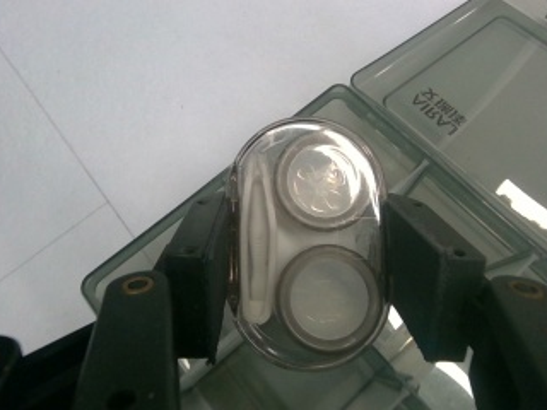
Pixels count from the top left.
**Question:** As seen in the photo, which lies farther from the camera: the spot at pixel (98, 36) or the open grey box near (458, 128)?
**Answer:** The spot at pixel (98, 36).

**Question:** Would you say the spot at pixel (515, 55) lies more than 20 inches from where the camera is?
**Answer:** Nope.

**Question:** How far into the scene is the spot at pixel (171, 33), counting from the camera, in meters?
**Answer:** 0.222 meters.

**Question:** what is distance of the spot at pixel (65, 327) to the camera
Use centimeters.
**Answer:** 16.6 centimeters.

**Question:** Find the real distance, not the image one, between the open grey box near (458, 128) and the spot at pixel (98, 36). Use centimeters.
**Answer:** 21.3 centimeters.

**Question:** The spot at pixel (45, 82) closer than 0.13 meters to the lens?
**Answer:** Nope.

